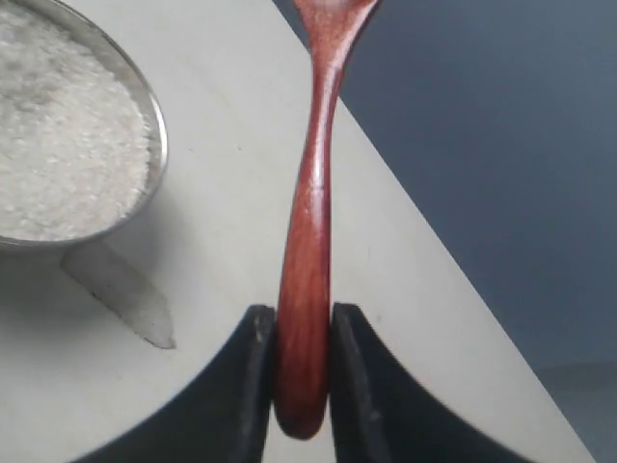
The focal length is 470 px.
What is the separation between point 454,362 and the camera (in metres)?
0.51

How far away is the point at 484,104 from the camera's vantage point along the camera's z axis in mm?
770

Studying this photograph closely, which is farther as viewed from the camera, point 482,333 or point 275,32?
point 482,333

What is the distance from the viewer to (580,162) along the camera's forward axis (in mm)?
754

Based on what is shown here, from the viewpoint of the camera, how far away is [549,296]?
901mm

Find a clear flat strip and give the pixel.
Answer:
(120, 293)

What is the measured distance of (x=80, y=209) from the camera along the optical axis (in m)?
0.23

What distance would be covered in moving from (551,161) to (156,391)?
2.335ft

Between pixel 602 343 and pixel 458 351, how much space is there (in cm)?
54.7

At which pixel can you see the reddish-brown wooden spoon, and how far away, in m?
(309, 211), 0.118 m

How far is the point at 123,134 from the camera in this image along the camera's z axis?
267mm

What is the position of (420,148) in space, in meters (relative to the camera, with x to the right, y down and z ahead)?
(0.206, -0.116, 0.861)

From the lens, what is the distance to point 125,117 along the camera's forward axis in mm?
273

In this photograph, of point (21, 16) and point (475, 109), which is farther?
point (475, 109)

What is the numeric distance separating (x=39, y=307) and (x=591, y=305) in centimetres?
91.0

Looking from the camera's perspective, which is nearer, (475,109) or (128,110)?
(128,110)

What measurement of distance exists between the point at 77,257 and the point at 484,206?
29.26 inches

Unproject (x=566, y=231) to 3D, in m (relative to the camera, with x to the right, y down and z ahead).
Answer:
(0.444, 0.034, 0.821)

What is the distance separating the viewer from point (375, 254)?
48.7cm
